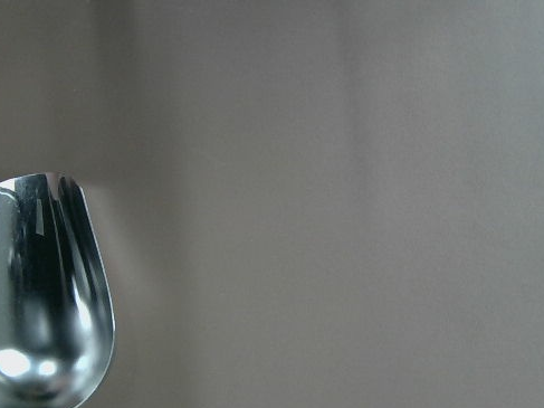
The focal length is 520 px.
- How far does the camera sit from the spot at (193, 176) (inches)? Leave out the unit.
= 12.9
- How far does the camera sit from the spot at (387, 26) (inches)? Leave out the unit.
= 12.9
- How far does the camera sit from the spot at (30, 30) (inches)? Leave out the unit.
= 12.7
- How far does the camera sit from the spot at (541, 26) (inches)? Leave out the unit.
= 12.9
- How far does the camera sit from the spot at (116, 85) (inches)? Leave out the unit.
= 12.8
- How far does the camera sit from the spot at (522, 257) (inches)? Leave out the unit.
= 13.1
